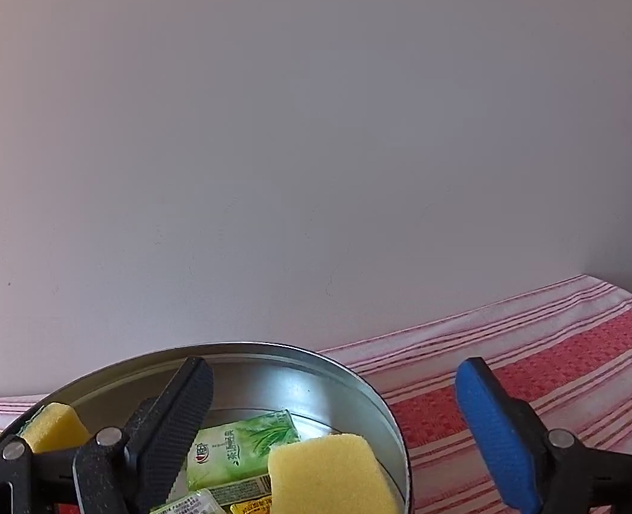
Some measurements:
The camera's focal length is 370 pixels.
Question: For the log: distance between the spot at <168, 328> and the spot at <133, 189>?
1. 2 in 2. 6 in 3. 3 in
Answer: 2.

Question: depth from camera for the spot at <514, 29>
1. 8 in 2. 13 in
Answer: 2.

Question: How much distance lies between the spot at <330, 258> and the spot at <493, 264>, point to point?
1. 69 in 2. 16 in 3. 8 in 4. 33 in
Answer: 3.

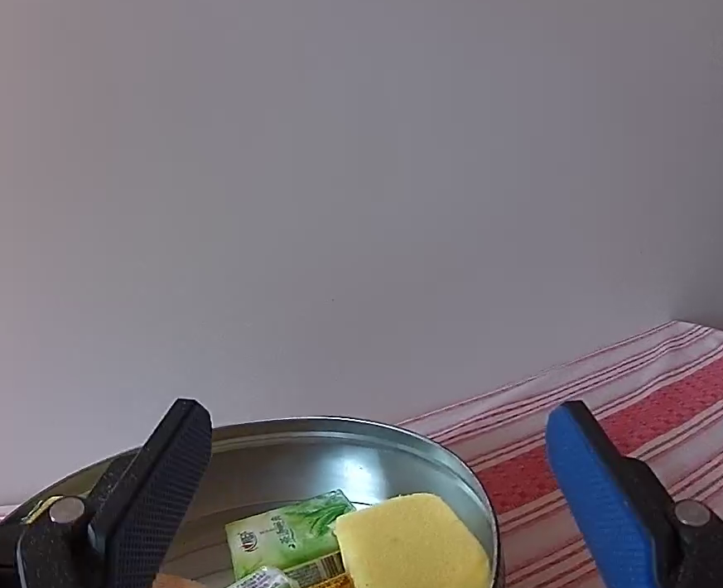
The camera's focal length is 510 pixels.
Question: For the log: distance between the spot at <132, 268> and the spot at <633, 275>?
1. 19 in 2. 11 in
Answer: 1.

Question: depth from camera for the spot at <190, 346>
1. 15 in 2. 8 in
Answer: 1.

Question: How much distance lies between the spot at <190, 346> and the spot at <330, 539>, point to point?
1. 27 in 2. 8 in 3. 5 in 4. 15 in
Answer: 2.

